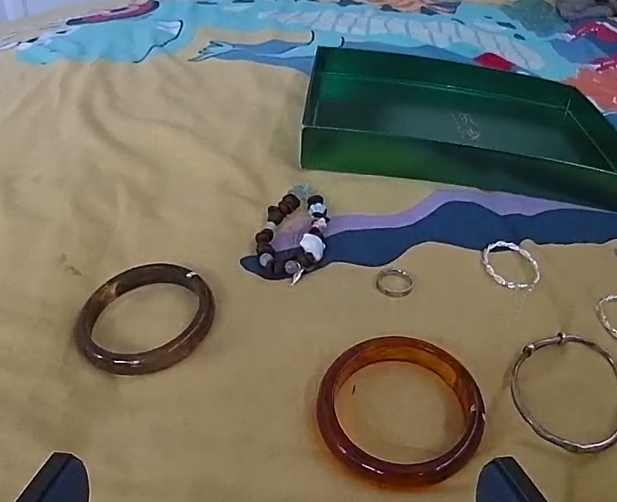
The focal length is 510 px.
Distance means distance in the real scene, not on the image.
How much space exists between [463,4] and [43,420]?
113.9 cm

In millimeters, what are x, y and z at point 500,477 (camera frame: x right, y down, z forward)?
(41, 46, 94)

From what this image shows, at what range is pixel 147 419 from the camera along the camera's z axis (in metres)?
0.211

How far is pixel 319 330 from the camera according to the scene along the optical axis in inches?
10.18

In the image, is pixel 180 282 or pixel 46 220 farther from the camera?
pixel 46 220

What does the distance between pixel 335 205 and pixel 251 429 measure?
0.176 m

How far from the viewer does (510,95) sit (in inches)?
21.05

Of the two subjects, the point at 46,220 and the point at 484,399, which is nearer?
the point at 484,399

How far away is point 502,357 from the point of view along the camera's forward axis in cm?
24.7

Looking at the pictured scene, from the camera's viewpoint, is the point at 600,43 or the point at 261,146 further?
the point at 600,43

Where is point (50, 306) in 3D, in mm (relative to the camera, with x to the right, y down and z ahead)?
(-144, 28, 258)

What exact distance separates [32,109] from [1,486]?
436 mm

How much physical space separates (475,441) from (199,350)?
0.139 meters

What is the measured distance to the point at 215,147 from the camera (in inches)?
15.71

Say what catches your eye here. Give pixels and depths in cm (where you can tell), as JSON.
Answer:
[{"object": "empty green tray", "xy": [445, 154], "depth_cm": 35.8}, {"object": "thin gold bangle", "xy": [570, 441]}, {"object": "brown bangle", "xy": [143, 362]}, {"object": "amber bangle", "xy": [399, 465]}, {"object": "bead bracelet", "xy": [293, 239]}]

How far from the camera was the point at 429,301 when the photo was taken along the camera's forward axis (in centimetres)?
27.5

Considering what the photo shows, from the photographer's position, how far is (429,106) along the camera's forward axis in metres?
0.492

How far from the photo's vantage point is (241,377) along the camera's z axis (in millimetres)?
233
